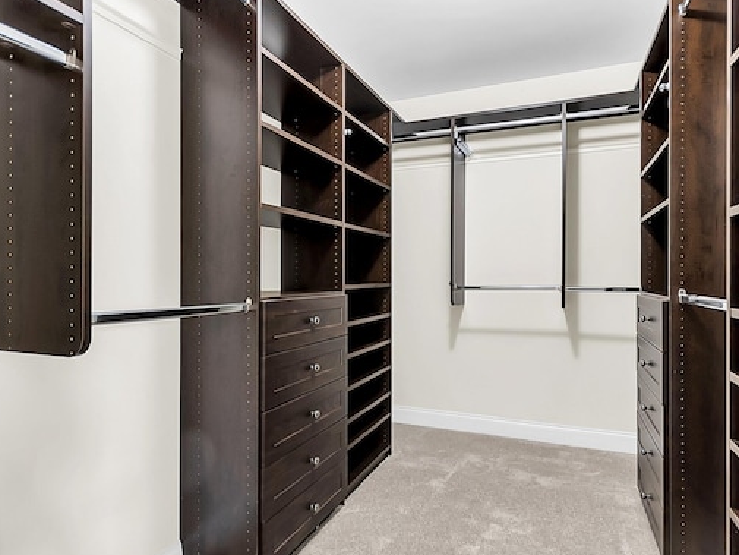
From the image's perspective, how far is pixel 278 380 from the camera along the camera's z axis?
191 cm

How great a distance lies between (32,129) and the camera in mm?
1217

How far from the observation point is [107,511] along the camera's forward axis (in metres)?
1.71

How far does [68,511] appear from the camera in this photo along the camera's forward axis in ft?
5.18

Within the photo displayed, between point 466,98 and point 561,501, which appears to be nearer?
point 561,501

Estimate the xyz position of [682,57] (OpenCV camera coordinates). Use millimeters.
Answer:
(1132, -794, 1736)

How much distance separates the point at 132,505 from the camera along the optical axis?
1797 mm

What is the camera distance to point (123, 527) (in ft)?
5.80

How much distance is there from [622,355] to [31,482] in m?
3.16

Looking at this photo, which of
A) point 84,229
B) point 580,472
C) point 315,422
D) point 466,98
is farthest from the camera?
point 466,98

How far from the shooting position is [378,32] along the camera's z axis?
2.82 meters

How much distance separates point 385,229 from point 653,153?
4.90 ft

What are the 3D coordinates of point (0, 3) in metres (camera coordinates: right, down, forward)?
(-0.80, -0.60, 1.10)

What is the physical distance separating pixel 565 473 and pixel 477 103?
101 inches

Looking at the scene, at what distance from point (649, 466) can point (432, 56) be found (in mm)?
2572

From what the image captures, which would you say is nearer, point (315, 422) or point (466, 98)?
point (315, 422)

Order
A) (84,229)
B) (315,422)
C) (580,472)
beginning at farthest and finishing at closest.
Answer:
(580,472)
(315,422)
(84,229)

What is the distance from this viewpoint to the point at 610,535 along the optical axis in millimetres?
2162

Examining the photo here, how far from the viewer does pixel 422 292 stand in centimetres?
383

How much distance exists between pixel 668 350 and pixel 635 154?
1.82 meters

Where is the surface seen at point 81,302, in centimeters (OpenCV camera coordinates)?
(-67, 6, 118)

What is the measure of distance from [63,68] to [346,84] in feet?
5.34
